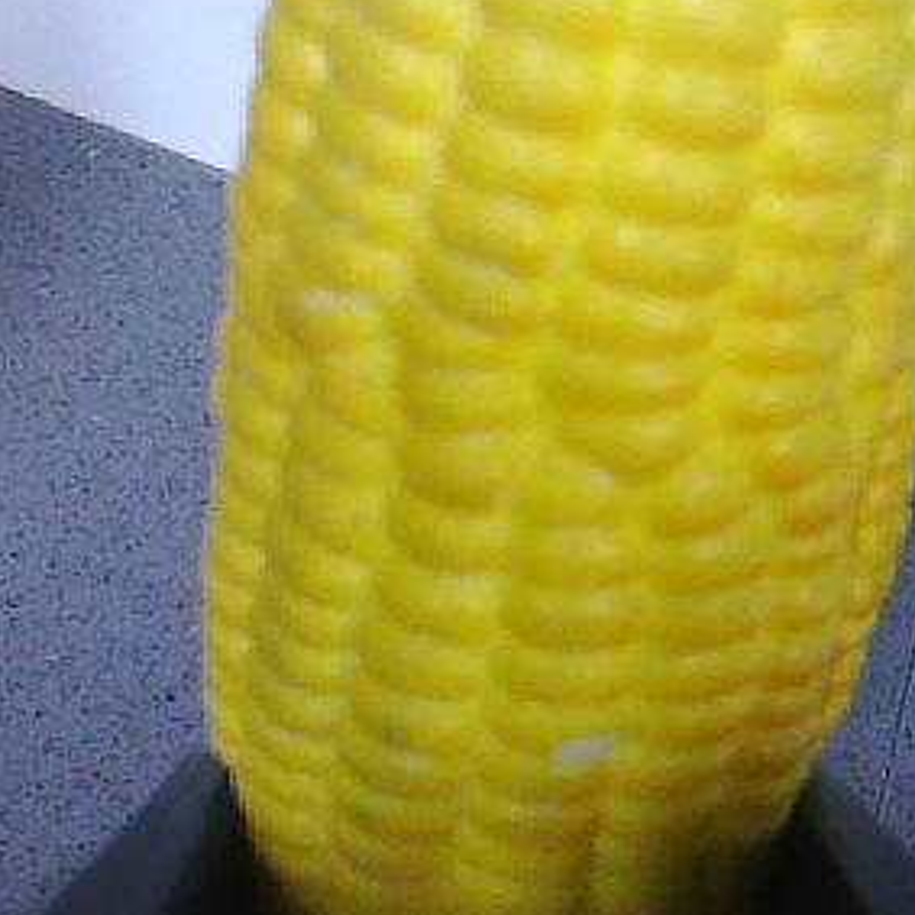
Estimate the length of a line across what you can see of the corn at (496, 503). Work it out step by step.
Physical size: about 4.2 cm
Opposite edges: (220, 463), (892, 562)
Apparent size = sqrt((892 - 220)^2 + (562 - 463)^2) = 679 px
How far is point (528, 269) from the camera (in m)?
0.081
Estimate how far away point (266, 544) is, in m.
0.094
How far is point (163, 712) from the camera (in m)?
0.432
